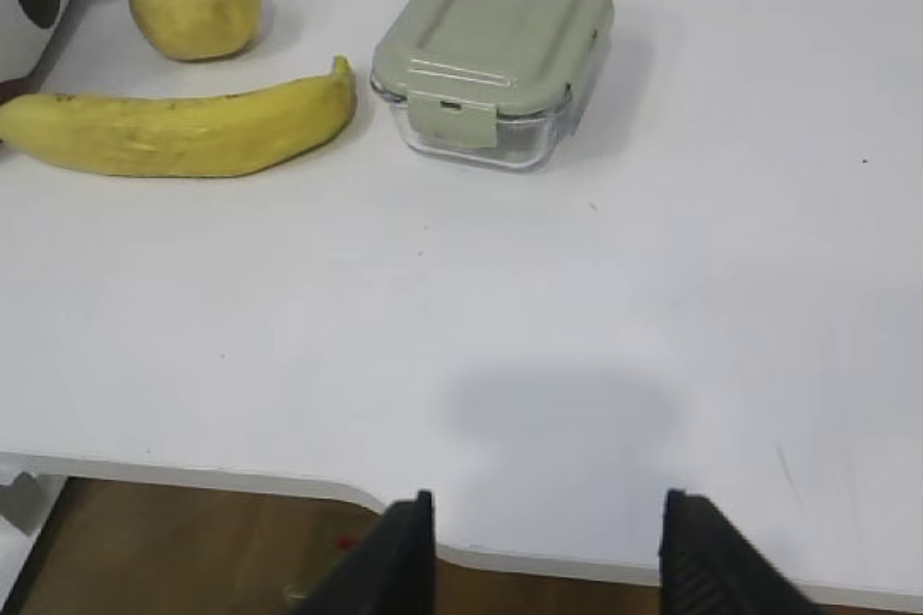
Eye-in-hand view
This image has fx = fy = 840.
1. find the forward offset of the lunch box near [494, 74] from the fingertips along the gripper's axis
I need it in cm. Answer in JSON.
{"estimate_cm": 33.2}
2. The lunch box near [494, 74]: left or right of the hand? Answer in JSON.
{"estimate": "left"}
